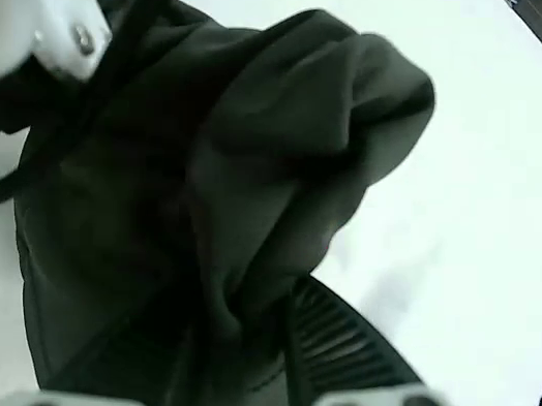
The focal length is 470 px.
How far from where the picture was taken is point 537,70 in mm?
456

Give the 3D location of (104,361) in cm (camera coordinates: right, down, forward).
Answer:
(-3.1, 3.0, 8.9)

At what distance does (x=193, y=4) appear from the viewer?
1.005 feet

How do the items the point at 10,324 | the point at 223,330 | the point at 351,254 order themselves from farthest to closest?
the point at 351,254 > the point at 10,324 > the point at 223,330

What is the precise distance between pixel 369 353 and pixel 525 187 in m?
0.421

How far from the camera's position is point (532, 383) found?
17.55 inches

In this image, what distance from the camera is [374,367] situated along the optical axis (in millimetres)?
89

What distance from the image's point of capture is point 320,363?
0.092 metres

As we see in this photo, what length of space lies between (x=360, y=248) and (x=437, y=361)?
12.4 cm

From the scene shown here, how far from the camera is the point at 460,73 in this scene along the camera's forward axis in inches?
16.20

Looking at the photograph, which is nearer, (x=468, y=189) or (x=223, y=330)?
(x=223, y=330)

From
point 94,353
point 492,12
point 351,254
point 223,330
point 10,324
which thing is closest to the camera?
point 94,353

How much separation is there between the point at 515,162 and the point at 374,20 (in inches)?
7.69

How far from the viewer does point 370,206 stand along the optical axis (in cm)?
36.7

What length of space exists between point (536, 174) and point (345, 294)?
24.3 centimetres

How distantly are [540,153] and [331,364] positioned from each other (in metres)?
0.450

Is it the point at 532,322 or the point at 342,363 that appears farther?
the point at 532,322

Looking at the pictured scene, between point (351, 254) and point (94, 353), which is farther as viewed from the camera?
point (351, 254)

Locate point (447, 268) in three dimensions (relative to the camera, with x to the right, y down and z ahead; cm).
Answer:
(15.1, 5.6, 40.1)

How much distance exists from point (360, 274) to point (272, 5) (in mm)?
210

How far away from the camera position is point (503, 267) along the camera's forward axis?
431mm

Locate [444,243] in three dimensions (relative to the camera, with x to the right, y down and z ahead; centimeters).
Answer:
(14.8, 3.5, 40.0)

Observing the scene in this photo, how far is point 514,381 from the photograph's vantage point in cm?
43.5
